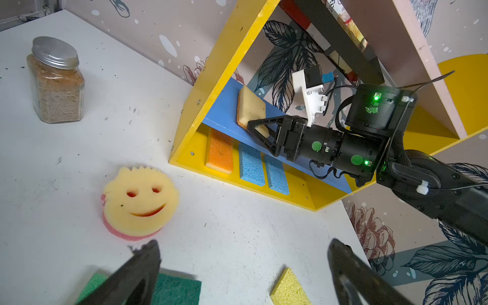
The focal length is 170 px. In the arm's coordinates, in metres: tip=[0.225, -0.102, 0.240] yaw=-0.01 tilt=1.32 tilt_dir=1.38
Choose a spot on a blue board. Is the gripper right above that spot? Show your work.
Blue board: pixel (221, 118)
Where the gripper would land: (136, 301)
Gap right in the image: about 0.018 m
Gap up in the image: about 0.234 m
Image right, in the arm's axes = (cos(yaw), sin(yaw)) = (cos(-0.01), sin(-0.01)) = (1.000, -0.010)
Image up, in the arm's axes = (-sin(yaw), cos(yaw)) = (0.010, 1.000)
Move = gap right * image right + gap up * image up = 0.018 * (1.000, -0.010) + 0.234 * (0.010, 1.000) = (0.020, 0.234) m
New position = tip + move = (0.225, -0.102) + (0.020, 0.234) = (0.245, 0.132) m
Distance to move = sqrt(0.020^2 + 0.234^2) = 0.235 m
Lined up (within 0.02 m)? 0.235 >= 0.02, so no
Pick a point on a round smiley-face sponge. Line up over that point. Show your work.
Round smiley-face sponge: pixel (141, 196)
Where the gripper would land: (136, 301)
Gap right in the image: about -0.047 m, ignoring height (the point only appears right of the landing spot because of the viewpoint)
Gap up in the image: about 0.111 m
Image right, in the arm's axes = (cos(yaw), sin(yaw)) = (cos(-0.01), sin(-0.01)) = (1.000, -0.010)
Image up, in the arm's axes = (-sin(yaw), cos(yaw)) = (0.010, 1.000)
Move = gap right * image right + gap up * image up = -0.047 * (1.000, -0.010) + 0.111 * (0.010, 1.000) = (-0.046, 0.111) m
New position = tip + move = (0.225, -0.102) + (-0.046, 0.111) = (0.179, 0.009) m
Distance to move = sqrt((-0.046)^2 + 0.111^2) = 0.120 m
Lined up already (within 0.02 m)? 0.120 >= 0.02, so no
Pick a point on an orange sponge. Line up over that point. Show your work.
Orange sponge: pixel (219, 160)
Where the gripper would land: (136, 301)
Gap right in the image: about 0.079 m
Gap up in the image: about 0.248 m
Image right, in the arm's axes = (cos(yaw), sin(yaw)) = (cos(-0.01), sin(-0.01)) = (1.000, -0.010)
Image up, in the arm's axes = (-sin(yaw), cos(yaw)) = (0.010, 1.000)
Move = gap right * image right + gap up * image up = 0.079 * (1.000, -0.010) + 0.248 * (0.010, 1.000) = (0.081, 0.247) m
New position = tip + move = (0.225, -0.102) + (0.081, 0.247) = (0.306, 0.145) m
Distance to move = sqrt(0.081^2 + 0.247^2) = 0.260 m
Lined up already (within 0.02 m)? 0.260 >= 0.02, so no
